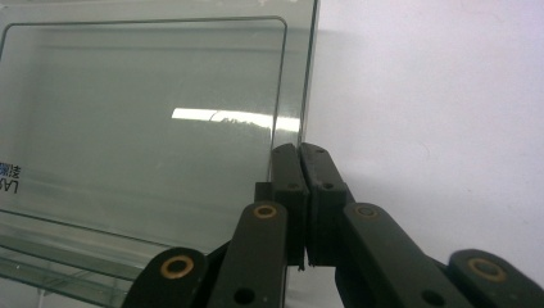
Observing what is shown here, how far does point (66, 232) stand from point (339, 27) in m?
0.198

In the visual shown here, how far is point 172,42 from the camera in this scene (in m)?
0.163

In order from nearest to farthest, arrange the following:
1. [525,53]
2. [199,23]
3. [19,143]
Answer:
1. [525,53]
2. [199,23]
3. [19,143]

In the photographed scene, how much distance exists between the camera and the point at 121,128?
6.51 inches

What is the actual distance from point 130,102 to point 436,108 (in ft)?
0.544

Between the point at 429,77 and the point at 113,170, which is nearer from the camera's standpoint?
the point at 429,77

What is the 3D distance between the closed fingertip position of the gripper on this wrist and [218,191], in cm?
4.6

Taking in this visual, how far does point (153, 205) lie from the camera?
0.153 metres

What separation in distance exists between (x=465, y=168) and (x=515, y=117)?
0.102 ft

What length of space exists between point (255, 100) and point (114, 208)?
10.4 cm

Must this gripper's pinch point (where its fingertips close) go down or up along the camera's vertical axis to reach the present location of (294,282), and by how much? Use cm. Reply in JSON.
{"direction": "down", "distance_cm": 5.4}

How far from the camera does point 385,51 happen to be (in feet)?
0.451

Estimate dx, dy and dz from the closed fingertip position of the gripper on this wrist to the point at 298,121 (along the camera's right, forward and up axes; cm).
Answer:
(0.4, 1.9, 2.4)

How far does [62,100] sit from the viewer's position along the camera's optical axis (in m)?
0.178

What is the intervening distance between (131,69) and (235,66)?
0.225 feet

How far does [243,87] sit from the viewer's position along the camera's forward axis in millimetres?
144

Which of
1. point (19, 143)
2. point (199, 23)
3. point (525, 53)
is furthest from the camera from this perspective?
point (19, 143)

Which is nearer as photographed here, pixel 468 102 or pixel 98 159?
pixel 468 102

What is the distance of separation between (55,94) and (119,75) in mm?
50

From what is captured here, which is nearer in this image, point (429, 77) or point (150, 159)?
point (429, 77)

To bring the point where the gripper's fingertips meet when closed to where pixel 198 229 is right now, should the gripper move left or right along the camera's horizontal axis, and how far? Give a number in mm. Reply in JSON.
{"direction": "left", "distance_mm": 46}

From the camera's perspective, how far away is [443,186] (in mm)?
126

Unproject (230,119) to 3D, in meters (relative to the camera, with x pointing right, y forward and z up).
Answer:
(-0.021, 0.143, 0.018)

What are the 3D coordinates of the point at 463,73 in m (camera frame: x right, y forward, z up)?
(0.090, 0.129, 0.038)

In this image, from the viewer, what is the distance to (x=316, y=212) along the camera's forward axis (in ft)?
0.248

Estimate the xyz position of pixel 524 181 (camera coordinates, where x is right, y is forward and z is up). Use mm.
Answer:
(109, 119, -12)

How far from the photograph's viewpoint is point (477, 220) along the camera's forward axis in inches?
4.78
